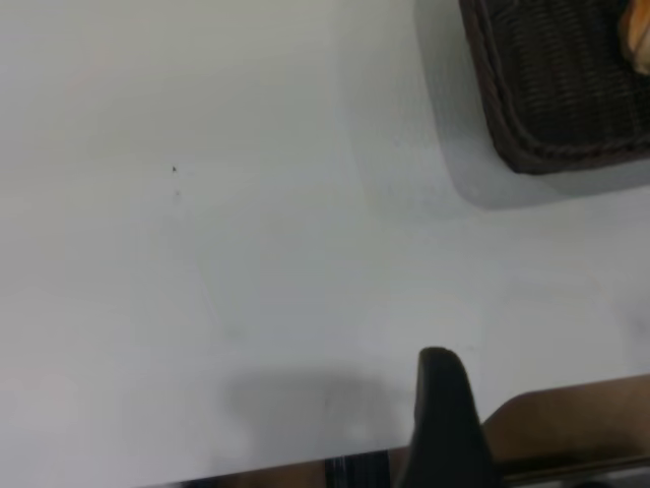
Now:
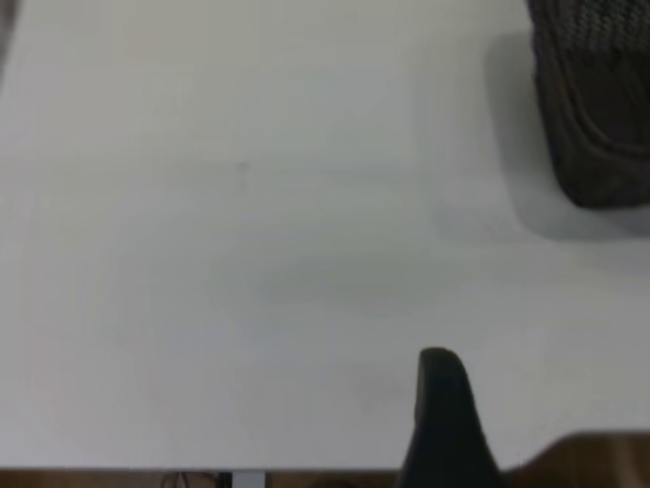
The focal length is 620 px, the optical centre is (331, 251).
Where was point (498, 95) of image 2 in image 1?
[428, 47]
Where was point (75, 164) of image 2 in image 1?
out of view
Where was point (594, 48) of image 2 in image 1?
out of view
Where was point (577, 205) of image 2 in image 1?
[511, 168]
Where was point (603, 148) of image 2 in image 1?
[530, 150]
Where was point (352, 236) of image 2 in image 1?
[294, 228]
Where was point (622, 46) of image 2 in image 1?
out of view
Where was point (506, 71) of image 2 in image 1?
[435, 17]
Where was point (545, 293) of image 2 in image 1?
[484, 264]
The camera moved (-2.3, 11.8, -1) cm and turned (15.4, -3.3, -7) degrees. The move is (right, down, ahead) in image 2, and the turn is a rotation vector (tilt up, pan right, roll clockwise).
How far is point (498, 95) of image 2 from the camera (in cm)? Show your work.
Same point in image 1: (428, 47)
Lens distortion: small
Without the rotation = (428, 47) rotated by (-15.4, 3.3, 7) degrees = (473, 234)
Parallax in y = 234 − 95 = 139 px
Pixels from centre = 234 − 251 = -17 px
Depth = (focal length × move down − pixels from centre × move ahead) ÷ parallax = (620 × 11.8 − (-17) × (-1)) ÷ 139 = (7316 − 17) ÷ 139 = 7299 ÷ 139 = 52.5 cm
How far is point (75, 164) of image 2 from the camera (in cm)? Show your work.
Same point in image 1: out of view, so can't triangulate
Depth by eye ≈ 49.6 cm
